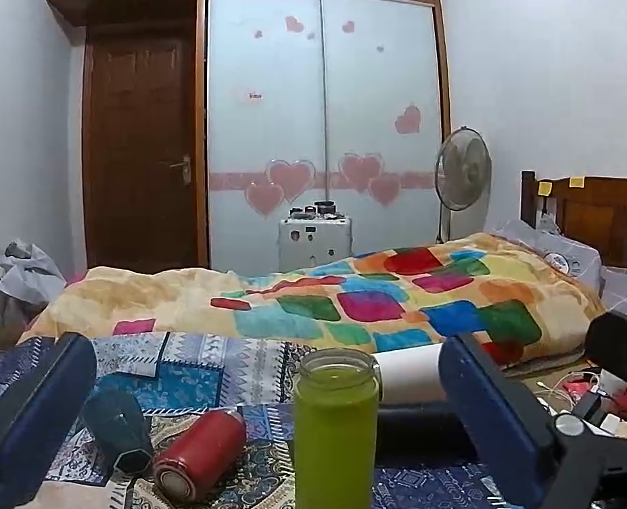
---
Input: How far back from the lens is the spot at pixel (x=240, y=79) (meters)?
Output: 2.20 metres.
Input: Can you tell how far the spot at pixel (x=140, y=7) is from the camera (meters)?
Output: 2.25 metres.
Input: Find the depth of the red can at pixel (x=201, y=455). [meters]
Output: 0.36 metres.
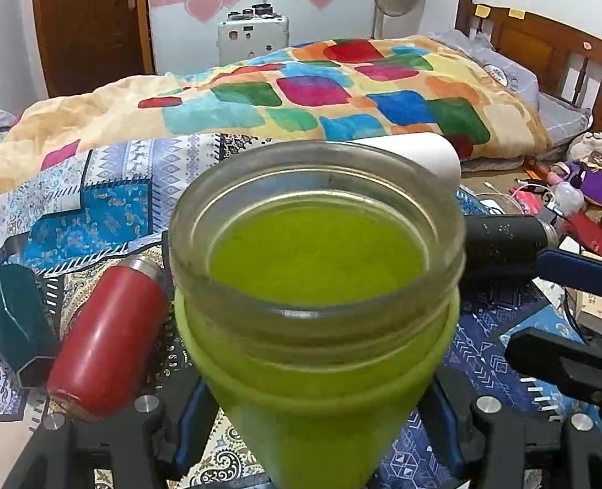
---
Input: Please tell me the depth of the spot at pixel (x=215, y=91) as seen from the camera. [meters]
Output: 0.65 metres.
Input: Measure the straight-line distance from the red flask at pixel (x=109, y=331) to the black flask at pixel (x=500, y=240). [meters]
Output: 0.29 metres.
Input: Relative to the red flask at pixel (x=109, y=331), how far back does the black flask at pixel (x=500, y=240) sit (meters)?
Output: 0.05 metres.
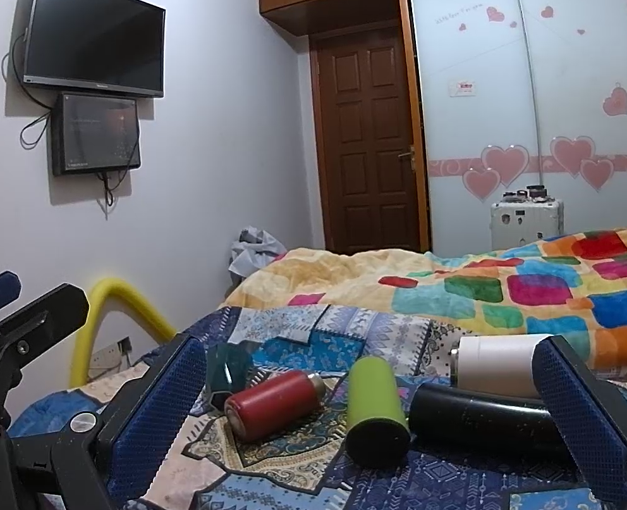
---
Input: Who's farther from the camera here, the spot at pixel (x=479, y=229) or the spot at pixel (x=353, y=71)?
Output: The spot at pixel (x=353, y=71).
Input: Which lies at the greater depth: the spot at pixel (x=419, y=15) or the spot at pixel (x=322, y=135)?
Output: The spot at pixel (x=322, y=135).
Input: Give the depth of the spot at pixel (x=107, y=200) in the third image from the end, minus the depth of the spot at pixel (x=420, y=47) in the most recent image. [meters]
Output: 0.66 metres.
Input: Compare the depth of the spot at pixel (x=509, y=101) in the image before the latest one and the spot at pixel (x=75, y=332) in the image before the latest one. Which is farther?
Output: The spot at pixel (x=509, y=101) in the image before the latest one.
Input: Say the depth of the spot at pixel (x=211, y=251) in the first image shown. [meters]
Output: 2.36 metres.
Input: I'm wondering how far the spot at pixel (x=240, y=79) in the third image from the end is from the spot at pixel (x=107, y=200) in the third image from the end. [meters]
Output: 1.35 metres.
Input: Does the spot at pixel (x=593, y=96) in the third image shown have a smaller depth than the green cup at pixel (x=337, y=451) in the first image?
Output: No.
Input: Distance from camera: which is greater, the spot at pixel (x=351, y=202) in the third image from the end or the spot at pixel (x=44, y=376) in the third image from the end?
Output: The spot at pixel (x=351, y=202) in the third image from the end.
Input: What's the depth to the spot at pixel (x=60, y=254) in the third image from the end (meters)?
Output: 2.42 metres.
